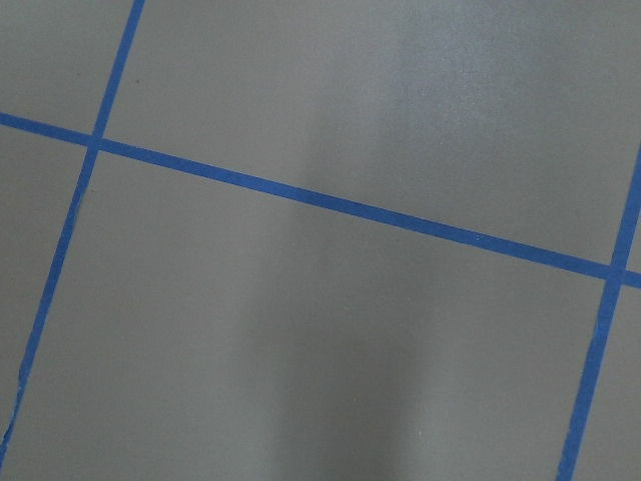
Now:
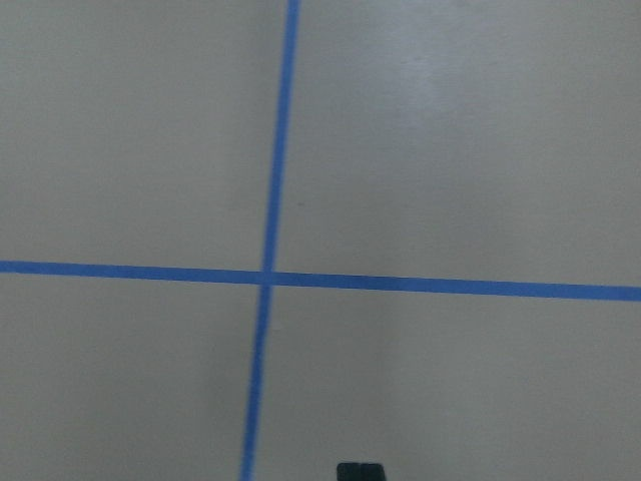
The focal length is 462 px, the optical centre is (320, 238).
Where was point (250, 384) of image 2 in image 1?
[58, 234]
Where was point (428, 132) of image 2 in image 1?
[268, 37]
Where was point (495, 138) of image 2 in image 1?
[326, 54]
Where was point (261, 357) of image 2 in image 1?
[73, 212]
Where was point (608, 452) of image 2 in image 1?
[351, 366]
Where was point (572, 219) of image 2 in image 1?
[375, 144]
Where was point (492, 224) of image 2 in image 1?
[302, 134]
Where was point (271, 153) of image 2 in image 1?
[127, 30]
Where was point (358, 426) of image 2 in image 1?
[139, 292]
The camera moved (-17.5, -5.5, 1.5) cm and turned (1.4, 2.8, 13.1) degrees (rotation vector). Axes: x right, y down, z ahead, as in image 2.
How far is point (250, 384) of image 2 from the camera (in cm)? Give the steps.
In image 1: (58, 234)
Lens distortion: small
Without the rotation = (58, 234) rotated by (-1.4, -2.8, -13.1) degrees = (34, 309)
Disparity in x = 34 - 250 = -216 px
Pixels from centre = 34 - 320 = -286 px
Depth = (focal length * move right - pixels from centre * move ahead) / disparity = (462 * (-17.5) - (-286) * 1.5) / (-216) = (-8085 - (-429)) / (-216) = -7656 / (-216) = 35.4 cm
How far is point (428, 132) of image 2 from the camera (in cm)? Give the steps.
In image 1: (268, 37)
Lens distortion: small
Without the rotation = (268, 37) rotated by (-1.4, -2.8, -13.1) degrees = (203, 68)
Disparity in x = 203 - 428 = -225 px
Pixels from centre = 203 - 320 = -117 px
Depth = (focal length * move right - pixels from centre * move ahead) / disparity = (462 * (-17.5) - (-117) * 1.5) / (-225) = (-8085 - (-175.5)) / (-225) = -7909.5 / (-225) = 35.2 cm
